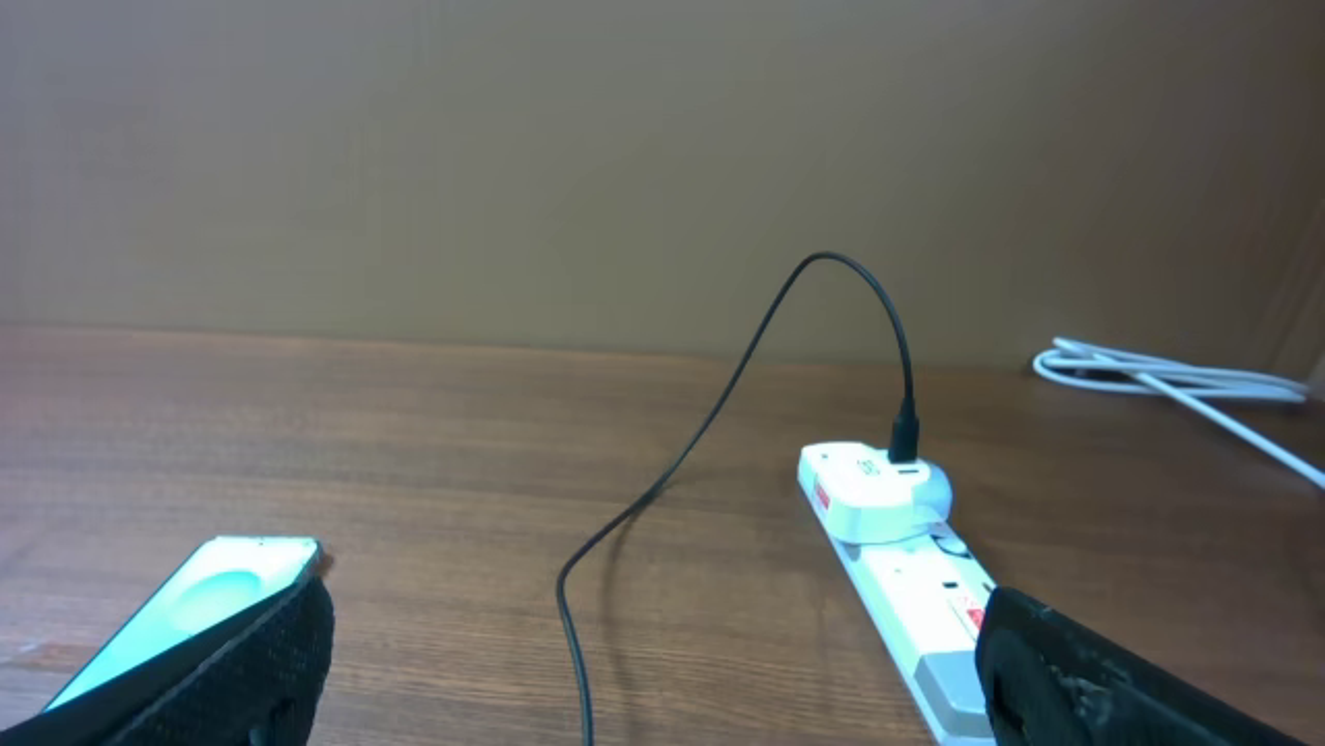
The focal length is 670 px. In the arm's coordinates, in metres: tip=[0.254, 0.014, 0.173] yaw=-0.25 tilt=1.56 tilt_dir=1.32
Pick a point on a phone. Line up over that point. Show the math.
Phone: at (241, 568)
Where the gripper would land: below the picture
Gap right in the picture ≈ -0.217 m
Gap up in the picture ≈ 0.203 m
Picture right, in the arm's axes = (cos(yaw), sin(yaw)) = (cos(-0.25), sin(-0.25)) = (0.969, -0.247)
Picture up, in the arm's axes = (-sin(yaw), cos(yaw)) = (0.247, 0.969)
Move = gap right · picture right + gap up · picture up = -0.217 · (0.969, -0.247) + 0.203 · (0.247, 0.969) = (-0.160, 0.250) m
Goal = tip + move = (0.254, 0.014) + (-0.160, 0.250) = (0.094, 0.264) m
Length of the move = √((-0.160)² + 0.250²) = 0.297 m
Already lined up (within 0.02 m)? 0.297 ≥ 0.02, so no
